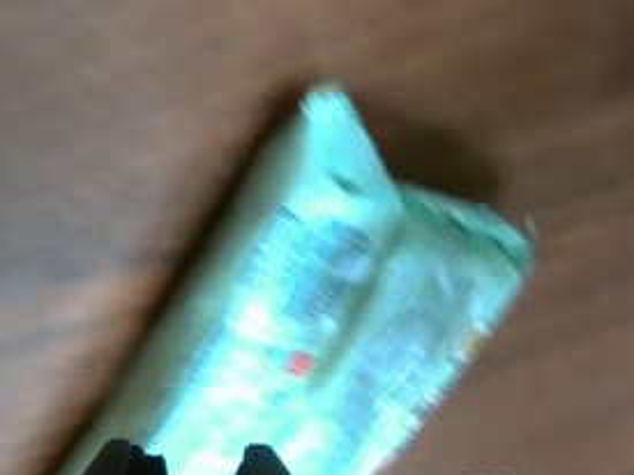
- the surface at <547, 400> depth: 10.2 inches.
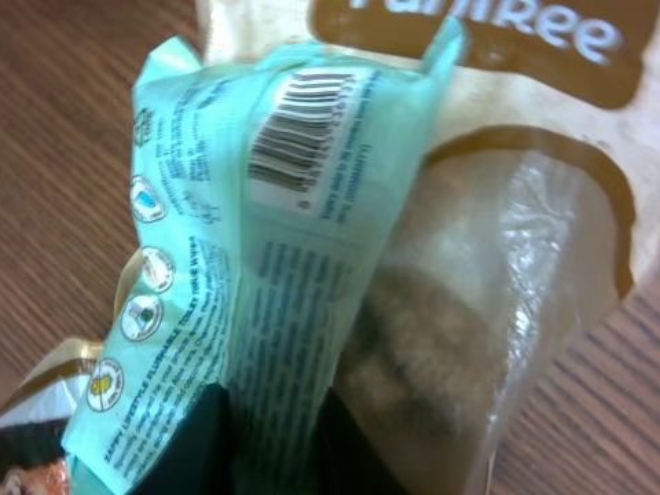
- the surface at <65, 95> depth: 5.7 inches.
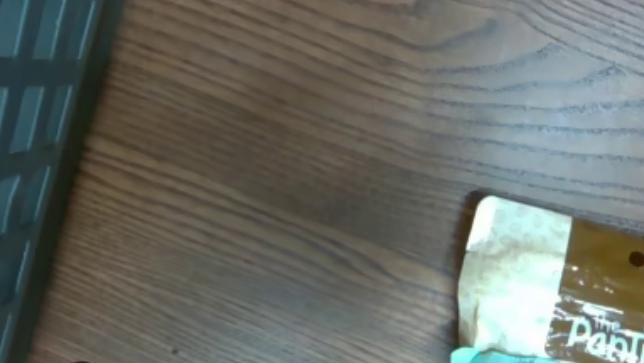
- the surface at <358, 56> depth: 10.4 inches.
